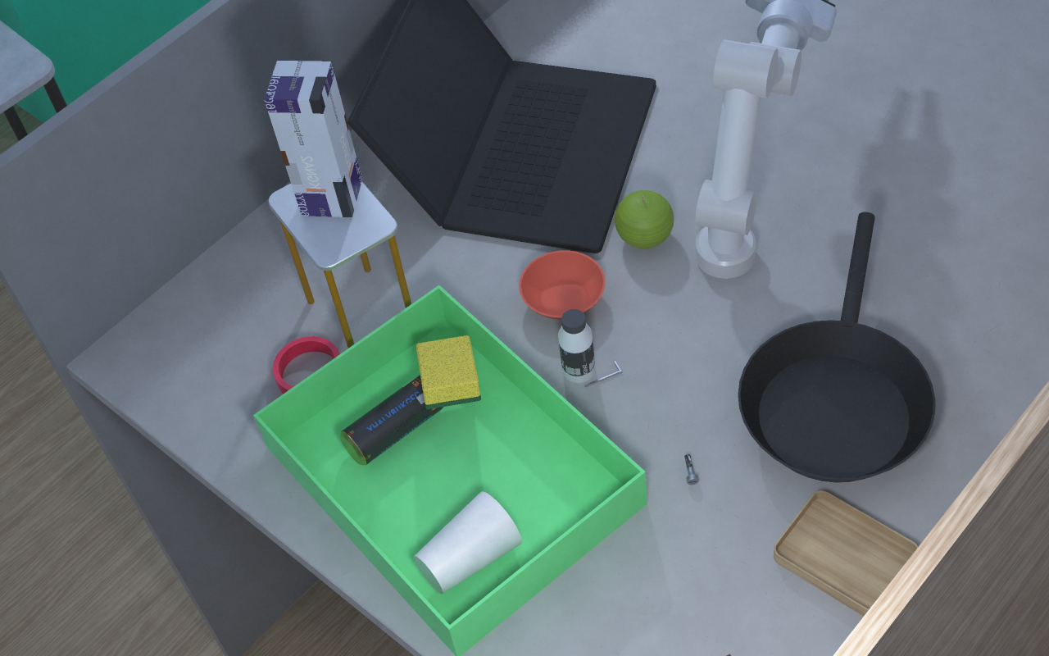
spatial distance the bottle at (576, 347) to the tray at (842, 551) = 0.41 m
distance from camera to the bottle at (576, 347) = 1.86 m
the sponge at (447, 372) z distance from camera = 1.83 m
